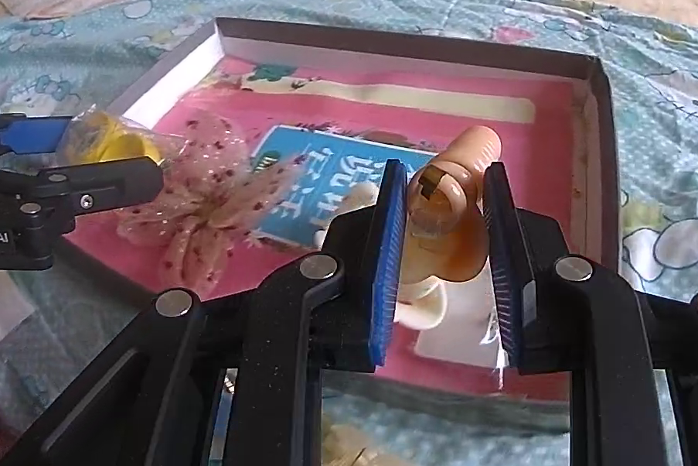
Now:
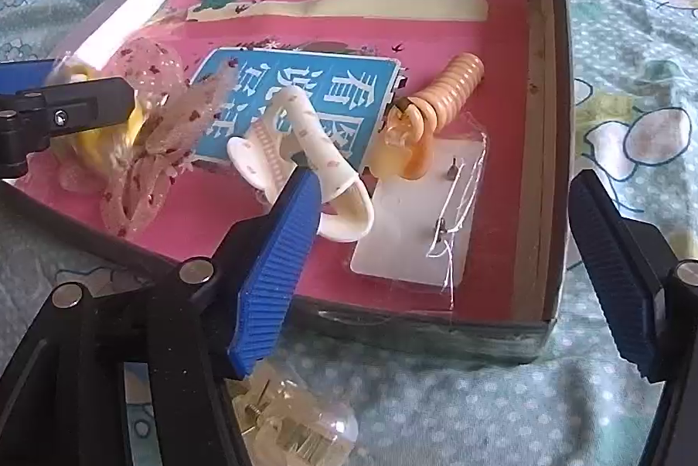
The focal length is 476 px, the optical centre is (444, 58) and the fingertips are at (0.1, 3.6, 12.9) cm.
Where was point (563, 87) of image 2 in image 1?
[610, 201]
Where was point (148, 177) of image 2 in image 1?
[209, 252]
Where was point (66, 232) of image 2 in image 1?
[128, 291]
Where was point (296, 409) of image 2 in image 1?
out of view
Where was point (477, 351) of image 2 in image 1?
[529, 422]
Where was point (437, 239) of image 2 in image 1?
[490, 328]
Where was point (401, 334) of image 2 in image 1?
[463, 407]
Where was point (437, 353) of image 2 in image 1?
[494, 423]
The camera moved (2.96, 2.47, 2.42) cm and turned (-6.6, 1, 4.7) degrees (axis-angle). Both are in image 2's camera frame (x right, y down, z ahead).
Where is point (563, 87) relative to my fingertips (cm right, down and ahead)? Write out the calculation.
In image 1: (610, 201)
Lens distortion: too large to triangulate
Estimated depth ≈ 18.5 cm
Right of the camera = (x - centre x) × depth / focal length = (563 - 444) × 18.5 / 476 = 4.6 cm
Down from the camera = (y - centre y) × depth / focal length = (87 - 58) × 18.5 / 476 = 1.1 cm
Offset = (right, down, depth) - fingertips = (4.6, 1.1, 18.5) - (0.1, 3.6, 12.9) = (4.5, -2.5, 5.6) cm
Is that point where the fingertips would close? no
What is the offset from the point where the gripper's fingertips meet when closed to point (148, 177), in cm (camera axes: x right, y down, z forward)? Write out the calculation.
In image 1: (209, 252)
Lens distortion: too large to triangulate
Estimated depth ≈ 17.4 cm
Right of the camera ≈ -12.9 cm
Down from the camera ≈ 5.2 cm
Offset = (right, down, depth) - fingertips = (-12.9, 5.2, 17.4) - (0.1, 3.6, 12.9) = (-13.0, 1.6, 4.5) cm
Is that point where the fingertips would close? no
